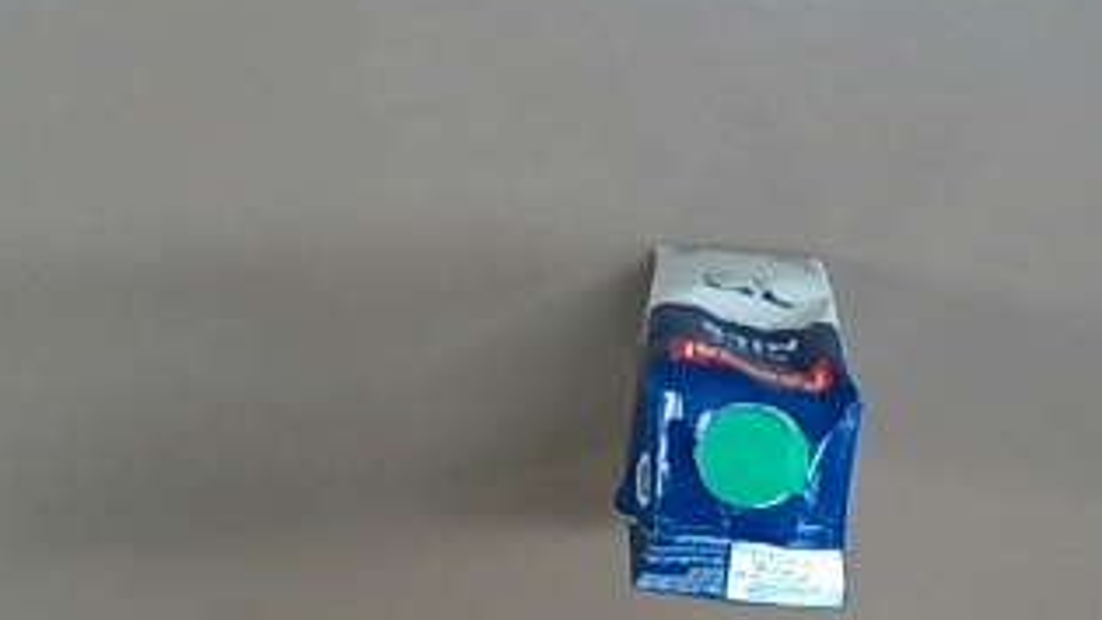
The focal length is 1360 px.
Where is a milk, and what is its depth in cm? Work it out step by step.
Pixel: (743, 432)
Endpoints: (630, 417), (854, 436)
Size in pixels = sqrt((854 - 630)**2 + (436 - 417)**2) = 225 px
True size ~ 7.2 cm
Depth = focal length * true size / size in pixels = 1360 * 7.2 / 225 = 43.5 cm
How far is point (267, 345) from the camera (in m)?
0.62
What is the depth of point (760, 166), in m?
0.60
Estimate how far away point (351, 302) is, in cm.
61.7
